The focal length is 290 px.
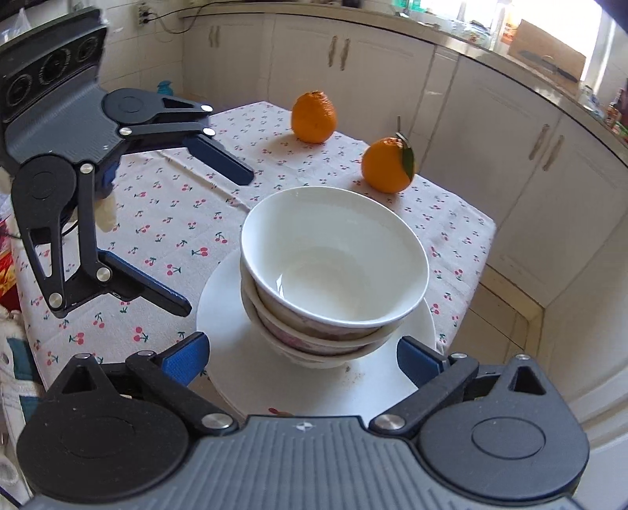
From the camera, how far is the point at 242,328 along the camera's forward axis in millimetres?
224

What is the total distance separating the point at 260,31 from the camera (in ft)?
3.41

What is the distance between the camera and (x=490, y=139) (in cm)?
75.7

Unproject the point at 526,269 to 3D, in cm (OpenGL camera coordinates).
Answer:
(85.8, 0.2, -89.0)

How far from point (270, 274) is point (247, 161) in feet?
0.97

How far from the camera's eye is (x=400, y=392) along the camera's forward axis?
0.643ft

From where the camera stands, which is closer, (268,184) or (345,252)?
(345,252)

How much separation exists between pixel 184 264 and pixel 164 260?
24 millimetres

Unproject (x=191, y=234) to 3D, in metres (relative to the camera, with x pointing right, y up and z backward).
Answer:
(-0.125, 0.040, -0.308)

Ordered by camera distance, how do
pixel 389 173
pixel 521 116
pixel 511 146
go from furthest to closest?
pixel 511 146, pixel 521 116, pixel 389 173

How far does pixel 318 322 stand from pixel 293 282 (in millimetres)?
69

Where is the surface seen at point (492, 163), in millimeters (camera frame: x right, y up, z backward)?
(641, 360, -796)

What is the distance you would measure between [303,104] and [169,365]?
459 mm

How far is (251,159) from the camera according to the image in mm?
421

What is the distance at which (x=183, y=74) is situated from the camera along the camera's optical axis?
155.3 cm

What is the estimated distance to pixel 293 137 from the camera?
1.598 ft

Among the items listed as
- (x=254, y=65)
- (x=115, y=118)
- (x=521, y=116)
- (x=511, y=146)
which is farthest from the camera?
(x=254, y=65)

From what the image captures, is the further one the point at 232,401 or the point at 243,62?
the point at 243,62

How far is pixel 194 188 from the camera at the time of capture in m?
0.36

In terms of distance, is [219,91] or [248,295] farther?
[219,91]

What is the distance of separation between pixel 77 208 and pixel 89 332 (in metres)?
0.15

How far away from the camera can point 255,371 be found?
19.9 cm

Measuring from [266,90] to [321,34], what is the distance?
1.457ft
